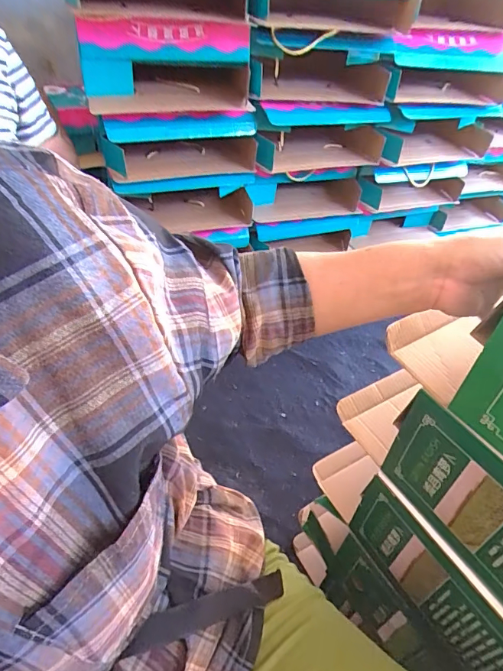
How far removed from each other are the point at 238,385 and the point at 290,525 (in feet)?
1.165

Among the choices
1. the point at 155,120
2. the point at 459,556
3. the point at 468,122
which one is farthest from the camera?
the point at 468,122

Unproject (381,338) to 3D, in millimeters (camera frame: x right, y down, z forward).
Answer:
(380, 10, 1256)

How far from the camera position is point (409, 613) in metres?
0.492

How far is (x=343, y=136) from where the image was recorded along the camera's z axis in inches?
44.41

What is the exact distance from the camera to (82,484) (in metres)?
0.207

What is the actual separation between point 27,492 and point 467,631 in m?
0.447

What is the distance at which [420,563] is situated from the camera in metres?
0.450

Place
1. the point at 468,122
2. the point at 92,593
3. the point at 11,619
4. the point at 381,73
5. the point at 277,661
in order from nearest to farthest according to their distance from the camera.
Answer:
the point at 11,619
the point at 92,593
the point at 277,661
the point at 381,73
the point at 468,122

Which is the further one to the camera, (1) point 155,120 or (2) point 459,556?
(1) point 155,120

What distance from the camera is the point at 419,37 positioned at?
3.322ft

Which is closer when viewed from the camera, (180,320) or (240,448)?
(180,320)

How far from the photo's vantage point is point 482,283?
32.0 cm

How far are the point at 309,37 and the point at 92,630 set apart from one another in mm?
1006

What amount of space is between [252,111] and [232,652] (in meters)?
0.936

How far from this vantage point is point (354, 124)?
1.071 metres

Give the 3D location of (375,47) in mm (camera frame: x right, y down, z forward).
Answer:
(278, -646, 965)

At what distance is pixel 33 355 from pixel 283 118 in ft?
3.290

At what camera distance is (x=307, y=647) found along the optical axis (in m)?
0.366

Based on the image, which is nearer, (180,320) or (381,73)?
(180,320)

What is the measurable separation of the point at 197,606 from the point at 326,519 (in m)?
0.378

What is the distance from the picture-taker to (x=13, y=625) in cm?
19.0

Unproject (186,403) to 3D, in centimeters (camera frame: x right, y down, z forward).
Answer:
(-3.5, 3.7, 23.1)
